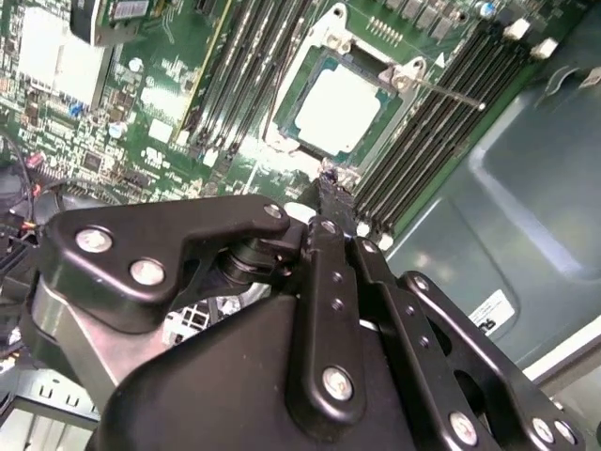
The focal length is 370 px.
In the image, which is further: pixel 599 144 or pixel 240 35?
pixel 240 35

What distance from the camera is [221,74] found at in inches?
8.80

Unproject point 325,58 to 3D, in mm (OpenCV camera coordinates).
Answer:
(15, -96, 216)

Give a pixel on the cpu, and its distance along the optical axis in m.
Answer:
(340, 102), 0.226 m

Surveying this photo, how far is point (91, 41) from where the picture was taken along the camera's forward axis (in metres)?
0.158

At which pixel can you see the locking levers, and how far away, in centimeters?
[450, 91], 22.6 centimeters

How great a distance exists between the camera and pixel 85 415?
279 millimetres

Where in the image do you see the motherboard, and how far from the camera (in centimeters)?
[235,164], 25.7 centimeters

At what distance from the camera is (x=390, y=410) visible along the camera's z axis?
7.2 centimetres

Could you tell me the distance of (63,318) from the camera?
0.067 meters

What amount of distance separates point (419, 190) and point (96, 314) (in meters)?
0.230

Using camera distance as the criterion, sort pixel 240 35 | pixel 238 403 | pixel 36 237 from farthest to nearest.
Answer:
pixel 36 237, pixel 240 35, pixel 238 403

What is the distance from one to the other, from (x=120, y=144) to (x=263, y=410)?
239mm

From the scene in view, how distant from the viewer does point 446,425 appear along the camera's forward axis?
6.5 cm

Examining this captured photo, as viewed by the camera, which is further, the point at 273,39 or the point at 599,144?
the point at 273,39

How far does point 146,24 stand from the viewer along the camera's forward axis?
8.38 inches

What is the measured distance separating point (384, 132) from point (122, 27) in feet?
0.517

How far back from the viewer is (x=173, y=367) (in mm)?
59

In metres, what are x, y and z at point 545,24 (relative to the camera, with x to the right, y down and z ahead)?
(0.137, -0.111, 0.205)

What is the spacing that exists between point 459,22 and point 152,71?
0.598ft
